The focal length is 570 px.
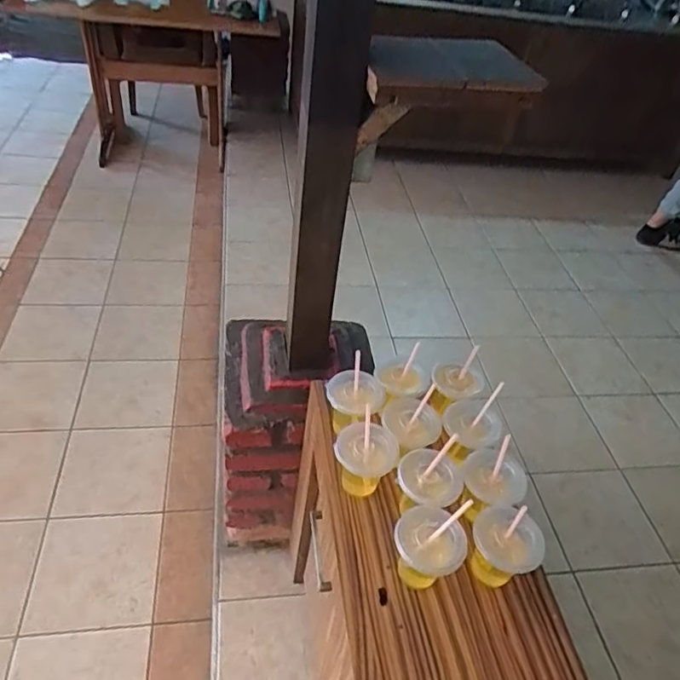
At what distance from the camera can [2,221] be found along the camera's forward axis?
225.1 cm

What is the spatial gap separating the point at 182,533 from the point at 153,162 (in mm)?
1825

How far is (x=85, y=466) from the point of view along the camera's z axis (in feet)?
5.33

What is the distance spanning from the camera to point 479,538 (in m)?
0.76

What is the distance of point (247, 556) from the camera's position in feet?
4.51

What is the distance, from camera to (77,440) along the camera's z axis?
5.500ft

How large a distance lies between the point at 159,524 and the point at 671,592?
1320 mm

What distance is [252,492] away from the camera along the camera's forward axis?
1.25m

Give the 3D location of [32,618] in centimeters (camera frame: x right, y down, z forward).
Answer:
(-70.6, 63.9, 130.8)

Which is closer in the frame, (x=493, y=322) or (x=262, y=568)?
(x=262, y=568)

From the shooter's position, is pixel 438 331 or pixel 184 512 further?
pixel 438 331

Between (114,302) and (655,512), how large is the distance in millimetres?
1884

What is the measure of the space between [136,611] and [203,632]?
0.541 ft

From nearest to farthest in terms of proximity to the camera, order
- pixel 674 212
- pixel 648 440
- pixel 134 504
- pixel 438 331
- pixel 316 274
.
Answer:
pixel 316 274
pixel 134 504
pixel 648 440
pixel 438 331
pixel 674 212

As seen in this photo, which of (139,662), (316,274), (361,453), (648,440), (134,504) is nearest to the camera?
(361,453)

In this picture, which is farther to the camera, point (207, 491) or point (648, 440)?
point (648, 440)

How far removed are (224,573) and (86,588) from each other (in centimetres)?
33.6

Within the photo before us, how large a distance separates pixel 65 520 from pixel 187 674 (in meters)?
0.52

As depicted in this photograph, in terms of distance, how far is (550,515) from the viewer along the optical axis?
5.035 feet

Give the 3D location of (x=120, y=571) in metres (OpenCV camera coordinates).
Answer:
(-0.543, 0.572, 1.408)

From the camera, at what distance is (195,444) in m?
1.71

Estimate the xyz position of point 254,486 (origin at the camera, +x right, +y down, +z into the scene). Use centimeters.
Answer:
(-18.5, 31.5, 122.9)

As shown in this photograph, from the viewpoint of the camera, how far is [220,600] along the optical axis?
1.30 m
